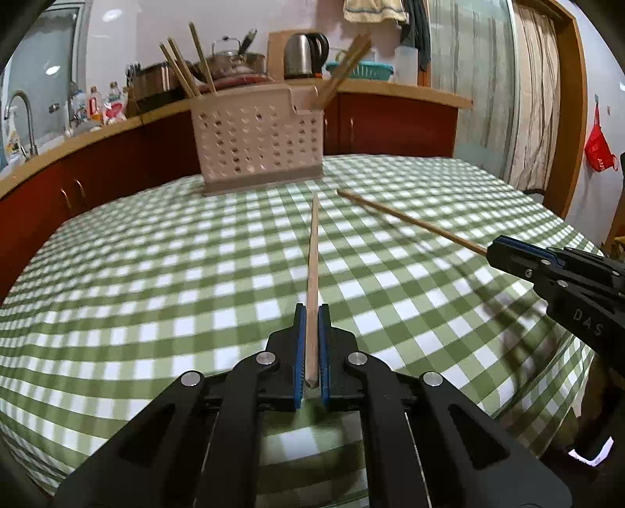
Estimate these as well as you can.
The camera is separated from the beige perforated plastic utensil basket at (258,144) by 30 cm.
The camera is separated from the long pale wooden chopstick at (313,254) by 18 cm.
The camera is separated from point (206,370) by 11 cm.
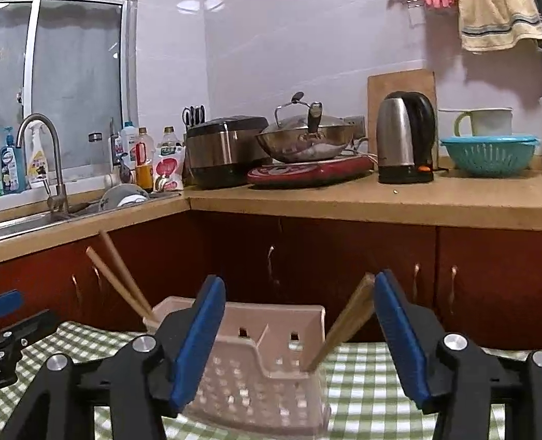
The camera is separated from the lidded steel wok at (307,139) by 85 cm.
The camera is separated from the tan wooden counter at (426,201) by 51 cm.
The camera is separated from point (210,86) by 163 cm.
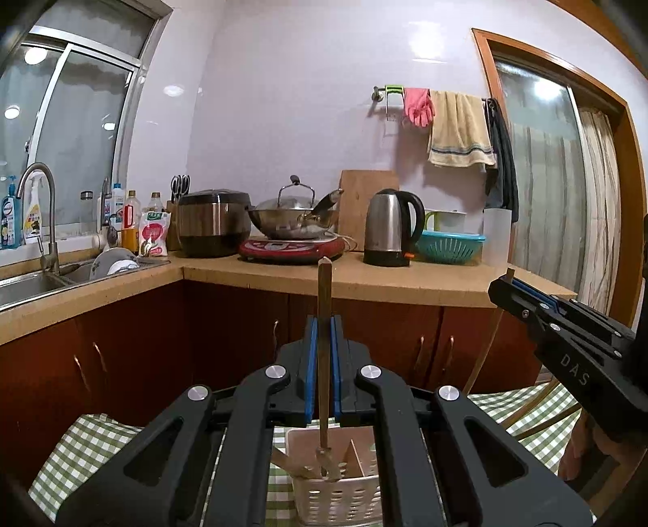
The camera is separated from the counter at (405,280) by 57 cm.
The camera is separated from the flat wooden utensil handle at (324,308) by 11 cm.
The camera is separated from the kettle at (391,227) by 71 cm.
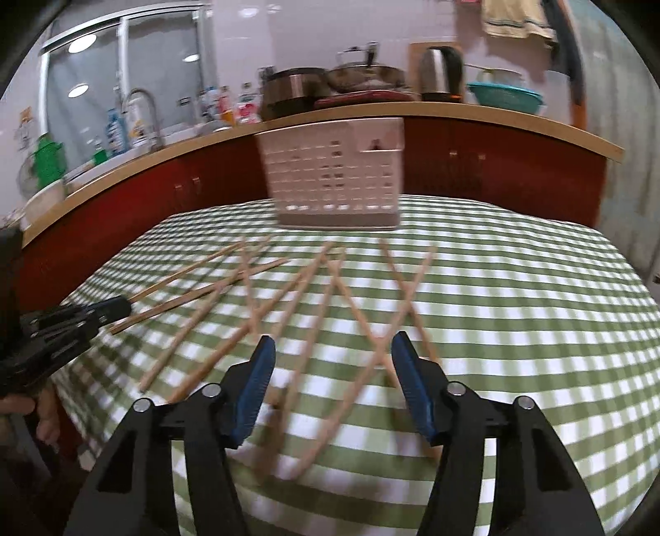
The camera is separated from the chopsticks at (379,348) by 17 cm.
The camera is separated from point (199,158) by 68 cm.
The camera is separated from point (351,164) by 28 cm.
